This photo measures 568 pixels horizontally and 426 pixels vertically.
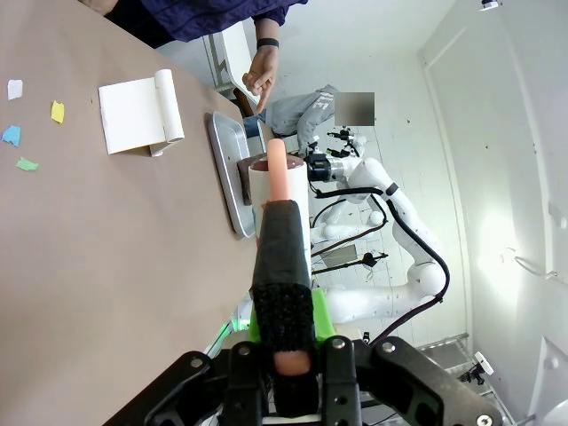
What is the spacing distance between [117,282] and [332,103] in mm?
2319

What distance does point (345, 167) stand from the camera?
3.399 ft

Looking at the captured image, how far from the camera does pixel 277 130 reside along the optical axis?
2514mm

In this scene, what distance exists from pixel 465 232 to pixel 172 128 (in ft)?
12.98

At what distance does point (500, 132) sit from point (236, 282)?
2.65 meters

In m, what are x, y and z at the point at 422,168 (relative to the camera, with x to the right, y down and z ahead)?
(1.653, -0.765, 3.712)

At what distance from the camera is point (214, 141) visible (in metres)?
0.81

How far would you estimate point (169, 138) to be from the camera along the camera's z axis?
418mm

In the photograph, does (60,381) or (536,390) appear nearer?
(60,381)

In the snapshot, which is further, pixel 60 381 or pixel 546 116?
pixel 546 116

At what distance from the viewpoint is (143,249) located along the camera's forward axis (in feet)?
1.43

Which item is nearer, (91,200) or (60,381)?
(60,381)

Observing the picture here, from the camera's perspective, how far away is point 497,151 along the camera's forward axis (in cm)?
242.6

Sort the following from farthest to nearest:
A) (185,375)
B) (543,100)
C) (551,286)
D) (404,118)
(404,118), (551,286), (543,100), (185,375)

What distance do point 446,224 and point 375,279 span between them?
1150mm

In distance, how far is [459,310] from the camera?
387.1 centimetres

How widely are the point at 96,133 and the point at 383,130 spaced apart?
12.573ft

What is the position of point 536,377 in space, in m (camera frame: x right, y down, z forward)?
(2.282, 1.371, 2.107)

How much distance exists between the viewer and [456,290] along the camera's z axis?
12.600 ft

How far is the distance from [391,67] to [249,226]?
3.60 metres

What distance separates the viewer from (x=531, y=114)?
1.77 m

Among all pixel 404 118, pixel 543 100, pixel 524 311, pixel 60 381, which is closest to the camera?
pixel 60 381

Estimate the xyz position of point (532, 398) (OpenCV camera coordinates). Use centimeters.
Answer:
(234.2, 162.4, 213.4)
